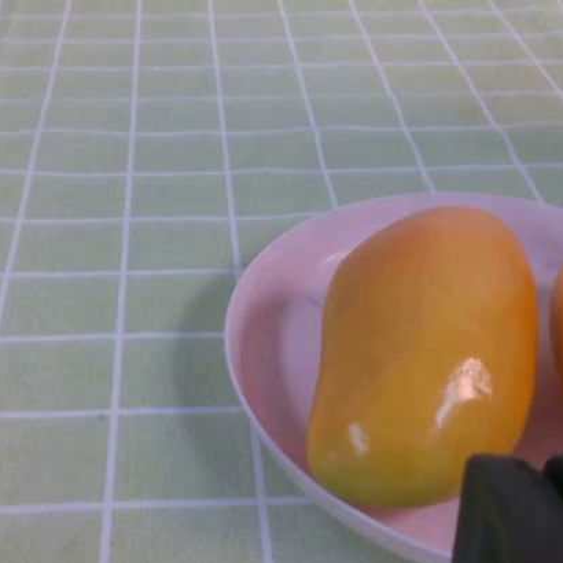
How wide should I open the fingers to get around the fruit near (429, 371)? Report lengths in cm. Format: JSON Answer: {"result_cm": 6.2}
